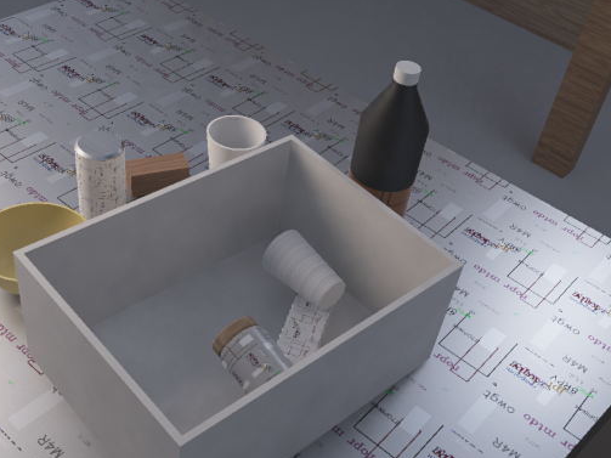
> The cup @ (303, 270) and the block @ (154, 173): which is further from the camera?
block
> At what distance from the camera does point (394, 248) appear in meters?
1.002
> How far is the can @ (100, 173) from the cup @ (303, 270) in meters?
0.310
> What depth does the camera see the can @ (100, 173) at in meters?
1.083
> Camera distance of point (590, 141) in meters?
2.771
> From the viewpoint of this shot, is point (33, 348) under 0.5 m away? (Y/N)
N
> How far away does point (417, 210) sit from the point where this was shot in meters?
1.267
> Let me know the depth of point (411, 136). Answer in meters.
0.990
